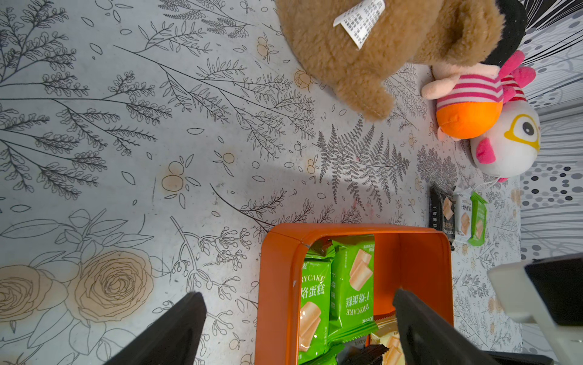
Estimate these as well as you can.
Q: Sideways bump of the brown teddy bear with the gripper: leading edge is left or right, camera view?
A: Right.
Q: If you stood beside the camera facing the same way as the lens, which side is the storage box at pixel (411,250) on, right or left?
A: Right.
Q: Which edge of the image, left or right, is the brown teddy bear closer to than the gripper is?
A: Right.
